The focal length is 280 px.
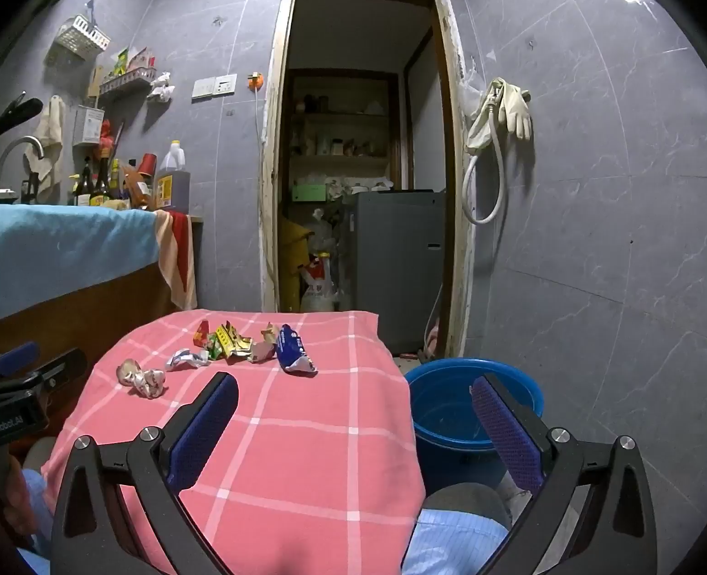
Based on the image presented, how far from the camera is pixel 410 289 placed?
1390 mm

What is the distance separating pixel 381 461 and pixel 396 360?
125.9 cm

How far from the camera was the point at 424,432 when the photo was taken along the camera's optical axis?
1.150ft

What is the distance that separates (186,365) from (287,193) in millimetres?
1854

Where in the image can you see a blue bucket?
(472, 402)

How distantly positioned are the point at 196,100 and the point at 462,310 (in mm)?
1308

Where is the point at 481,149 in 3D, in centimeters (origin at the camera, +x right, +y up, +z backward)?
(44.1, 47.7, -81.1)

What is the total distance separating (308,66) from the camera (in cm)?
181.7

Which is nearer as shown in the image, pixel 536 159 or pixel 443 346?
pixel 536 159

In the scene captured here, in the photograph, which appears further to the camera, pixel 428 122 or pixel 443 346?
pixel 428 122

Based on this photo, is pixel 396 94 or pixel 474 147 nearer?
pixel 474 147

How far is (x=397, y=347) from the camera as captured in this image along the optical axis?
1.46 meters

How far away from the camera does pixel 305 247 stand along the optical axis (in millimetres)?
1844

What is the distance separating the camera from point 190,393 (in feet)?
0.93

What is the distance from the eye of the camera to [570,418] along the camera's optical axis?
21.42 inches

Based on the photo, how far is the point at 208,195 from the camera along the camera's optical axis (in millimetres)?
828

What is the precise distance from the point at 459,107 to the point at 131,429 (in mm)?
1289

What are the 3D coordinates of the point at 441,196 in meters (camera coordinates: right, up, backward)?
(0.456, 0.467, -1.344)
